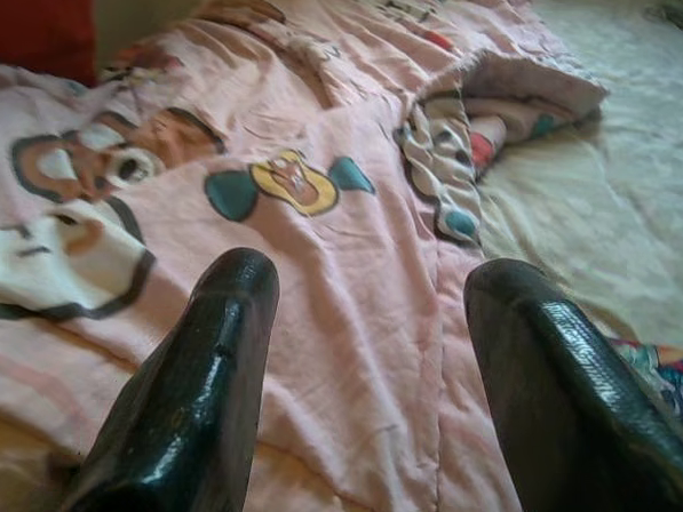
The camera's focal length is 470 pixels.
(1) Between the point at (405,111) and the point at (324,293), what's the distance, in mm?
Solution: 288 mm
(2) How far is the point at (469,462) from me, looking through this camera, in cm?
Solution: 26 cm
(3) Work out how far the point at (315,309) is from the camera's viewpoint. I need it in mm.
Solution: 313 mm
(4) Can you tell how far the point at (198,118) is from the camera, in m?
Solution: 0.49 m
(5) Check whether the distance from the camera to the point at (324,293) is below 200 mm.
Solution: nope
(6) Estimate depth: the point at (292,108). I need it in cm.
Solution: 54 cm
